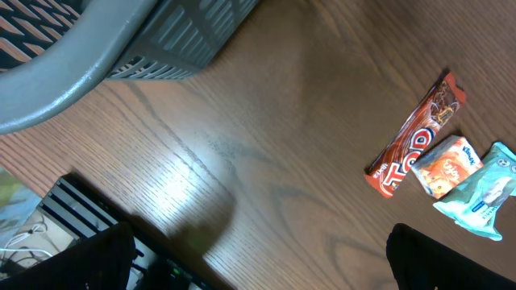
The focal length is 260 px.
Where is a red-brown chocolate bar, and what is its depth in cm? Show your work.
Pixel: (443, 101)
Endpoints: (375, 188), (456, 84)
Span in the image = √((456 − 375)² + (188 − 84)²) = 132 px
Physical span ≈ 17.2 cm
Distance from the camera = focal length × physical span ÷ span in the image = 260 × 17.2 ÷ 132 = 33.9 cm
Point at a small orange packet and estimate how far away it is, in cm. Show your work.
Pixel: (443, 168)
Endpoints: (422, 184), (472, 147)
Span in the image = √((472 − 422)² + (184 − 147)²) = 62 px
Physical span ≈ 7.7 cm
Distance from the camera = focal length × physical span ÷ span in the image = 260 × 7.7 ÷ 62 = 32.3 cm
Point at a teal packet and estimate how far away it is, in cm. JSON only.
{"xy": [473, 200], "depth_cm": 33.5}
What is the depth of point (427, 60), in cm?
35.1
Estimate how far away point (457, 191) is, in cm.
34.7
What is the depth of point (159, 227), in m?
0.380
